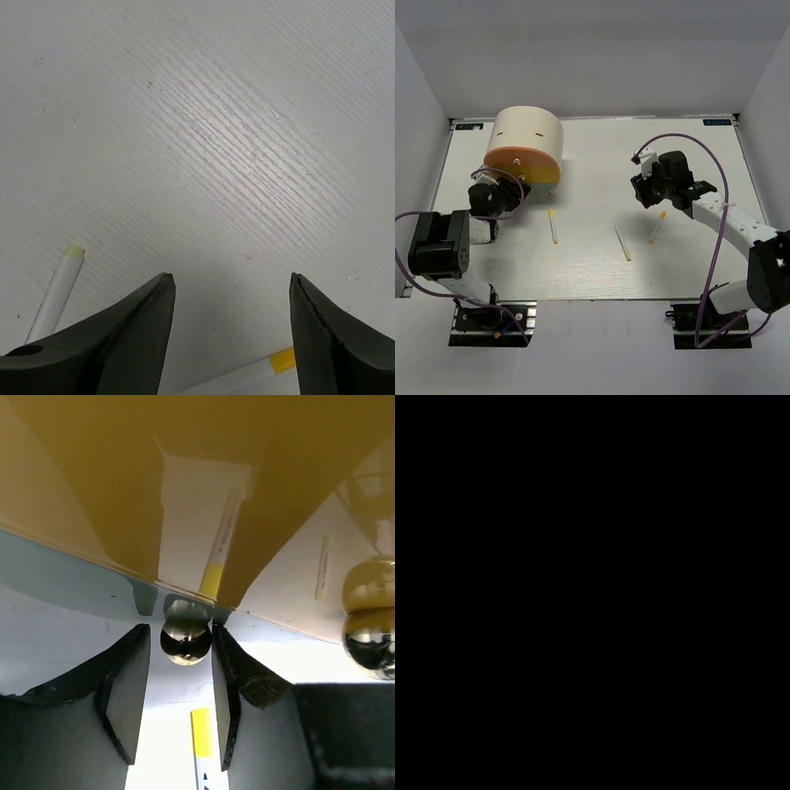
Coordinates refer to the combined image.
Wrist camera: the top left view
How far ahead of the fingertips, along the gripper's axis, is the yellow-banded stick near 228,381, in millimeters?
approx. 7 millimeters
